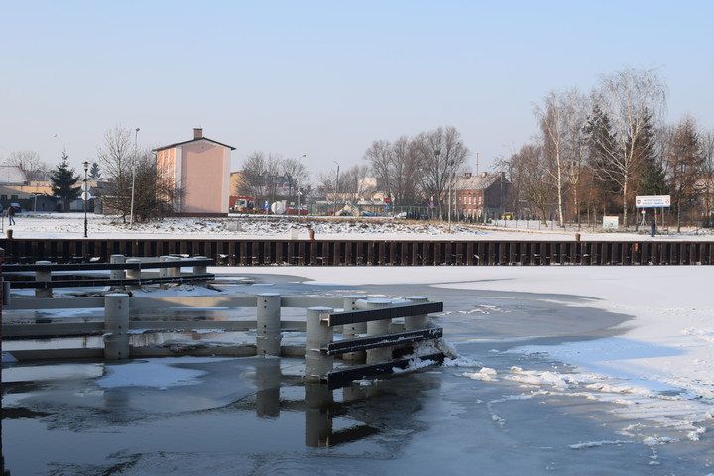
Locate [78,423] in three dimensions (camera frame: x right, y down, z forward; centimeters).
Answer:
(-305, 204, 869)

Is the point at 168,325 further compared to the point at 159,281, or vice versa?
the point at 159,281

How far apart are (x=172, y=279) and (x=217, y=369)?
870 cm

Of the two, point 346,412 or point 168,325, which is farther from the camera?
point 168,325

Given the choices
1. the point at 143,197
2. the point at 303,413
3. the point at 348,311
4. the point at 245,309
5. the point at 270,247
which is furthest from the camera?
the point at 143,197

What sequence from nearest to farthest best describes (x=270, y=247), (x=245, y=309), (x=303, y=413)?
(x=303, y=413)
(x=245, y=309)
(x=270, y=247)

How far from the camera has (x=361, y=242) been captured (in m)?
38.1

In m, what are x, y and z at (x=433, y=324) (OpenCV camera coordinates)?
(1.25, 1.41, 12.85)

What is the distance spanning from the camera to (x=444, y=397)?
10.3 metres

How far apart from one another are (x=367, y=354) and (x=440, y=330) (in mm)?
1236

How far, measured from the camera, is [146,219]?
65188 mm

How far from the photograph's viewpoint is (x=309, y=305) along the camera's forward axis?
12.7 m

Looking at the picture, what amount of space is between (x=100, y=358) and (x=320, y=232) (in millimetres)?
51574

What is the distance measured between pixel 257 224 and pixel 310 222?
6.91 m

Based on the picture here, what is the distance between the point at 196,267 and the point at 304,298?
34.4 feet

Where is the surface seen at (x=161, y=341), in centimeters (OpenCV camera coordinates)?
(-352, 186, 1423)

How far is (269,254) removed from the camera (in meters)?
36.6

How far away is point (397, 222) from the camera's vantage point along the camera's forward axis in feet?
249

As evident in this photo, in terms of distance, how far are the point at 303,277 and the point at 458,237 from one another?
1284 inches

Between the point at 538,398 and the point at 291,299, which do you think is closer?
the point at 538,398

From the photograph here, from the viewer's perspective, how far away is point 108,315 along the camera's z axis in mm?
12391

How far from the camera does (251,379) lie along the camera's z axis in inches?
440

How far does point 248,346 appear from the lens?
44.7ft
